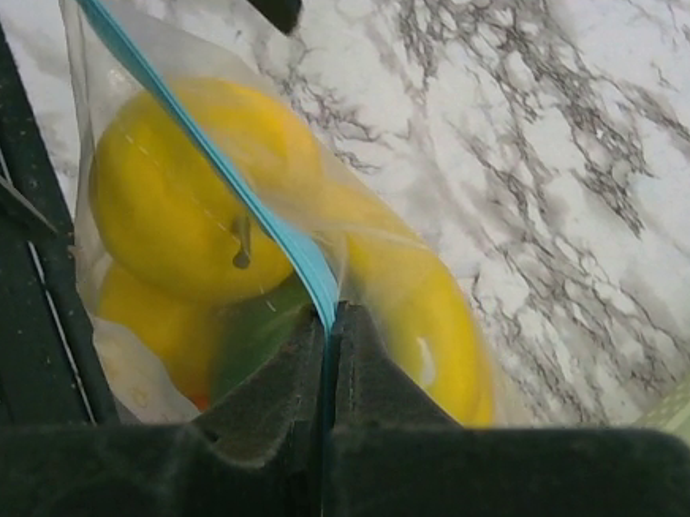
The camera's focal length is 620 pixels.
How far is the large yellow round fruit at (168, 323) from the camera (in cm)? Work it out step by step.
True size: about 5.0 cm
Endpoints: (110, 269), (214, 367)
Apparent size = sqrt((214 - 110)^2 + (367 - 269)^2) = 143 px
Depth = focal length * true size / apparent size = 620 * 5.0 / 143 = 21.7 cm
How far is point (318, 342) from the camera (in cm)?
11.4
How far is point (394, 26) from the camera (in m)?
0.520
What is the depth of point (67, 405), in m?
0.389
